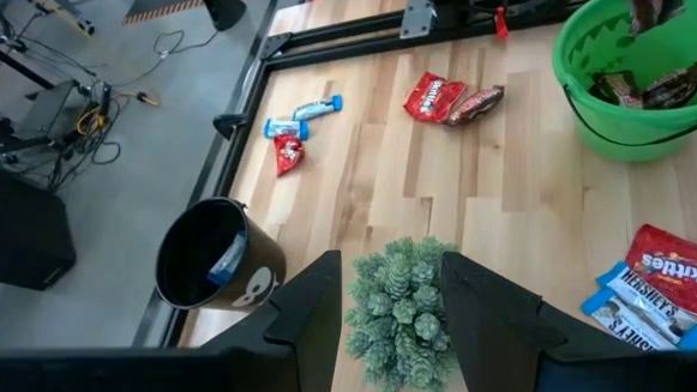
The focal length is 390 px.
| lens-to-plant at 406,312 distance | 326 millimetres |
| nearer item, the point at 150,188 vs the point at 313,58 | the point at 313,58 |
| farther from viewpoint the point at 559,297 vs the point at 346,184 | the point at 346,184 |
